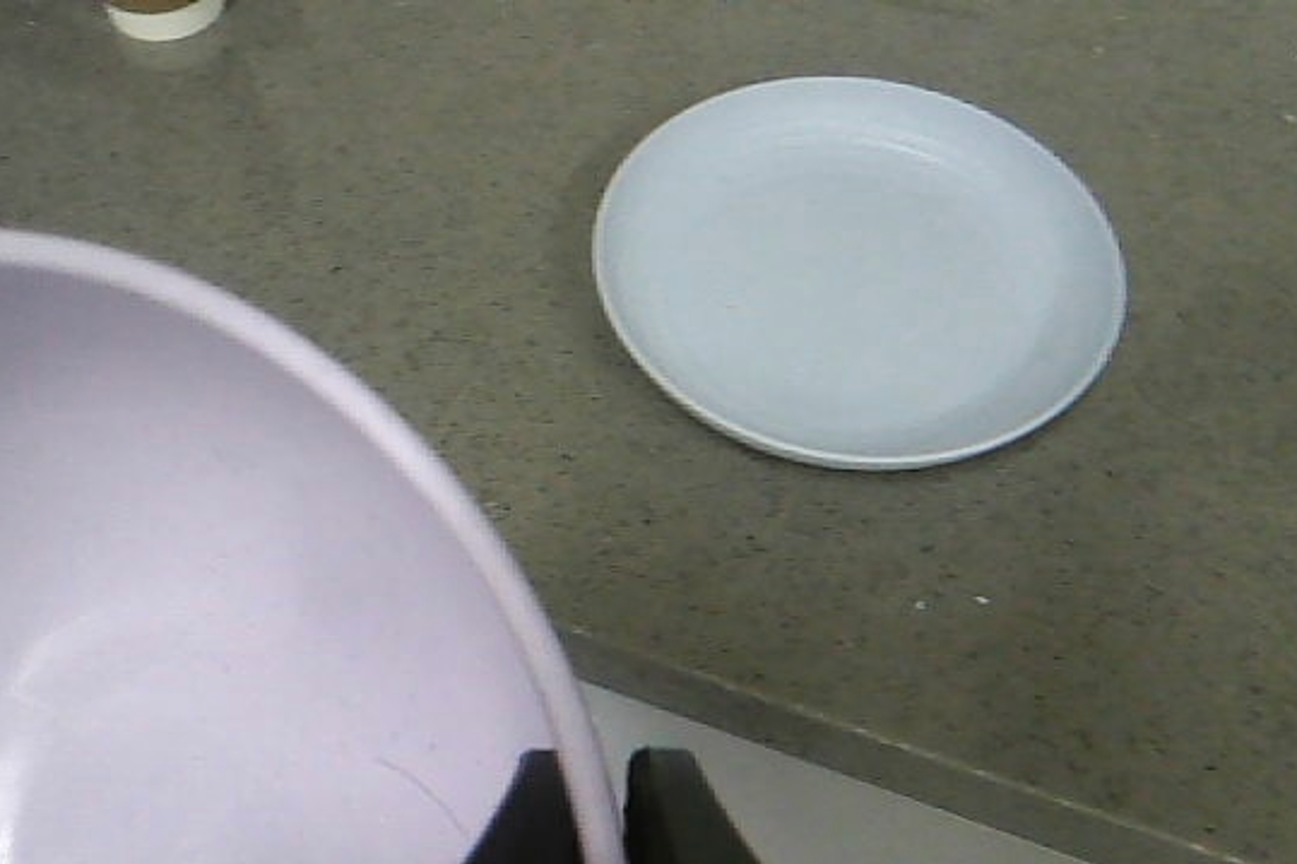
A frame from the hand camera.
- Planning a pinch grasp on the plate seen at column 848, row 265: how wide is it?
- around 22.9 cm
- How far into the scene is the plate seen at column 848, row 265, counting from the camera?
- around 53.9 cm
